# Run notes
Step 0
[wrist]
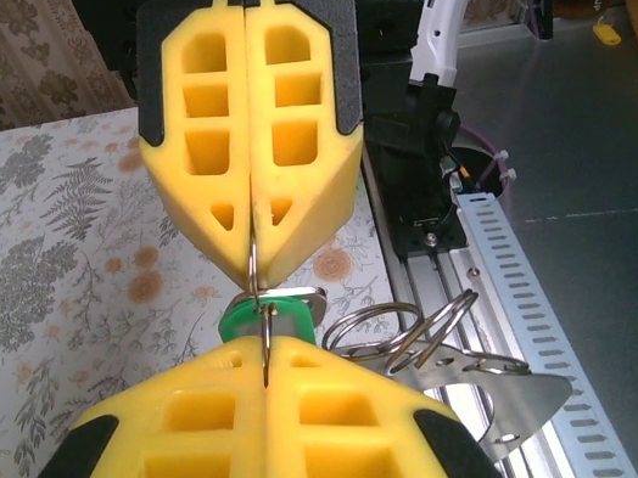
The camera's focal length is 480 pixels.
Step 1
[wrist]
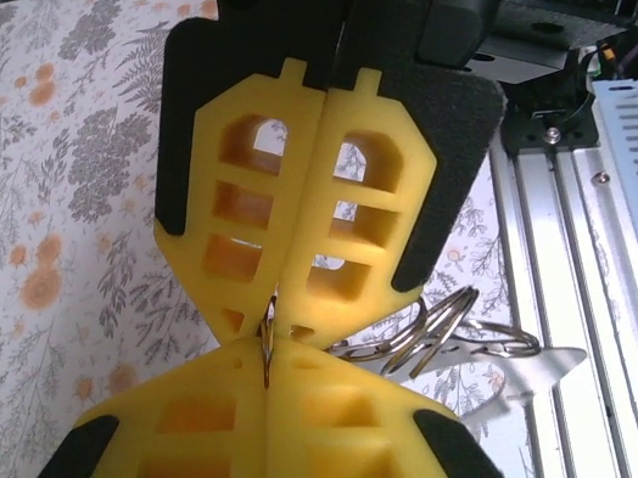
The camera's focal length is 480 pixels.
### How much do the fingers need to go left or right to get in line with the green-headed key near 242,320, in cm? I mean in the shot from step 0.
left by 0.5

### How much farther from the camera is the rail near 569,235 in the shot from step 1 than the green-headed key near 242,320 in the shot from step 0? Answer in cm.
26.8

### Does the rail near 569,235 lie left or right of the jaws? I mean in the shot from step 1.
right

